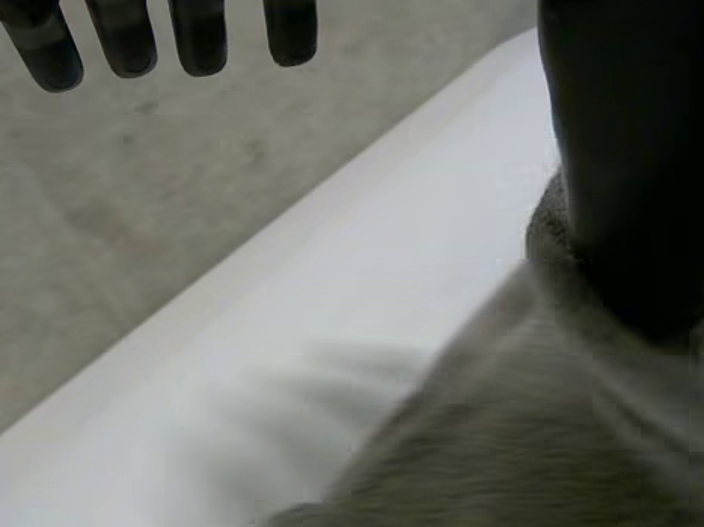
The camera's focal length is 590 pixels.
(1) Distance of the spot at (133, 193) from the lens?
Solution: ~21.4 in
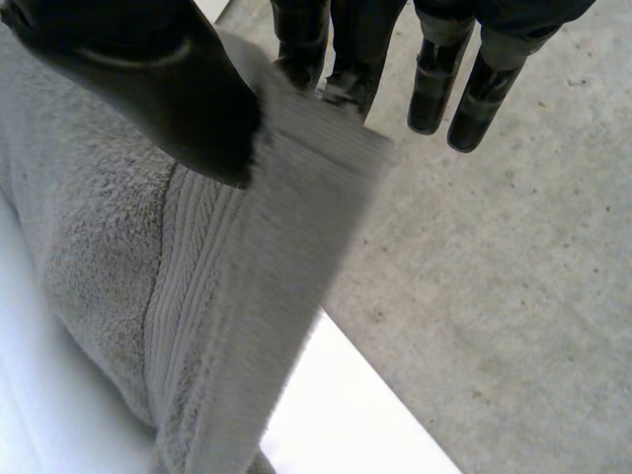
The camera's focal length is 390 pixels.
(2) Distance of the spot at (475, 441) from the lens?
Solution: ~24.2 in
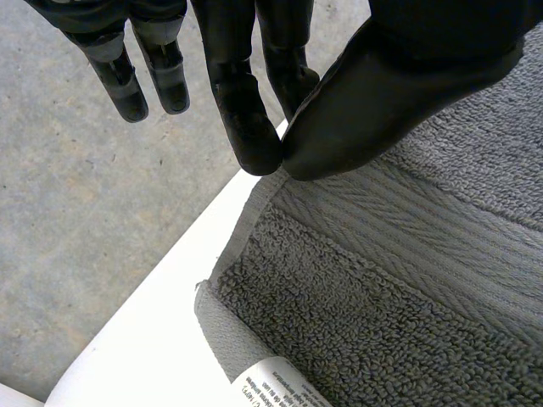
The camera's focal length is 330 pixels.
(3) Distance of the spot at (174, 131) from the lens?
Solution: ~20.0 in
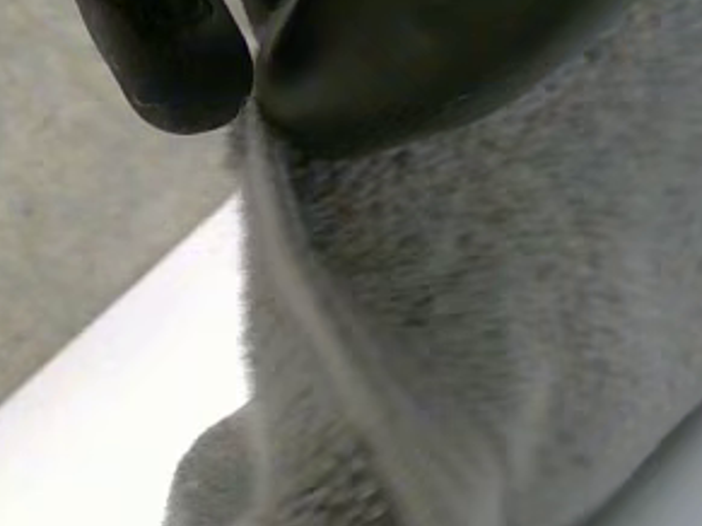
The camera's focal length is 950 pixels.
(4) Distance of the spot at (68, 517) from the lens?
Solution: ~20.4 in
